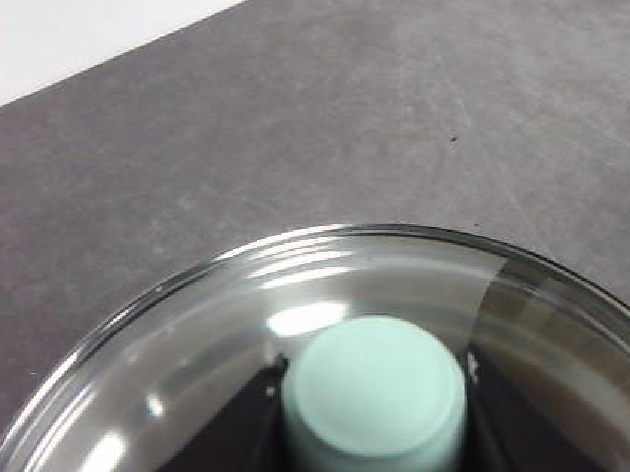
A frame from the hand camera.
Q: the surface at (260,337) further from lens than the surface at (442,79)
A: No
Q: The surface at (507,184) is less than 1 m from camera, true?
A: Yes
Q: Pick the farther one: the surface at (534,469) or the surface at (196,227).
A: surface at (196,227)
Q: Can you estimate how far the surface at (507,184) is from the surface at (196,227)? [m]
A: 0.20
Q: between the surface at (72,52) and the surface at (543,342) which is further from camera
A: surface at (72,52)
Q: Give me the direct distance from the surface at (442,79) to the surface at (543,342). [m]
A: 0.41
